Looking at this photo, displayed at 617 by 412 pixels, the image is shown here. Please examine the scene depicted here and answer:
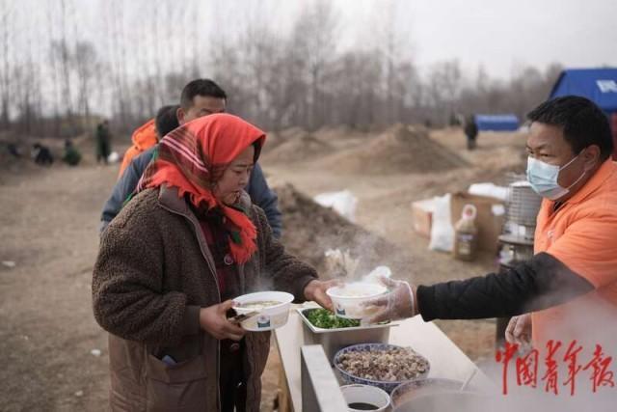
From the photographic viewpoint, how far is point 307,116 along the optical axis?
145 ft

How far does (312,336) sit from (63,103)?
38.2m

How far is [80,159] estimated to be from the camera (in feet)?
74.9

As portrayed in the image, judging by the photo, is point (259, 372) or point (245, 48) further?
point (245, 48)

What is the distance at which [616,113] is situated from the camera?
730cm

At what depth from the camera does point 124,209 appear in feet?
5.58

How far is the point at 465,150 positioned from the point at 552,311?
88.8 feet

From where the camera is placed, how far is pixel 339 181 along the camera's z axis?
57.7 feet

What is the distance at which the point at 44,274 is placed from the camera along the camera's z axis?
7000 millimetres

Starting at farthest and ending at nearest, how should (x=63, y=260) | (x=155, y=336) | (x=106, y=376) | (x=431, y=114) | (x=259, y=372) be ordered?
(x=431, y=114), (x=63, y=260), (x=106, y=376), (x=259, y=372), (x=155, y=336)

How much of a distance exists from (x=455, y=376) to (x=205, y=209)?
1.23 metres

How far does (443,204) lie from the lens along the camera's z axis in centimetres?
773

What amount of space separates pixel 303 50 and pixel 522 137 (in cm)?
1925

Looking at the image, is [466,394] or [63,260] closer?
[466,394]

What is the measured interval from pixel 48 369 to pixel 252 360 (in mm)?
3261

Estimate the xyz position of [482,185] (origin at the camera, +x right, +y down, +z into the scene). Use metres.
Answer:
(2.93, -0.34, 8.37)

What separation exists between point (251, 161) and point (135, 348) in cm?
79

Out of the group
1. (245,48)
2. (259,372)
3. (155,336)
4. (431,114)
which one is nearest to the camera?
(155,336)

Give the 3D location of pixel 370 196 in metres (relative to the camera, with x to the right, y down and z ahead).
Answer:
(1.76, -0.27, 14.03)

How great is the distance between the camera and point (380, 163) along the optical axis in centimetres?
1997

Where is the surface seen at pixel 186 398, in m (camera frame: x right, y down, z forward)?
(-0.43, 0.67, 1.74)

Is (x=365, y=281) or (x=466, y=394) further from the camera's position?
(x=365, y=281)

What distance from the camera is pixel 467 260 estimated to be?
7.32 metres
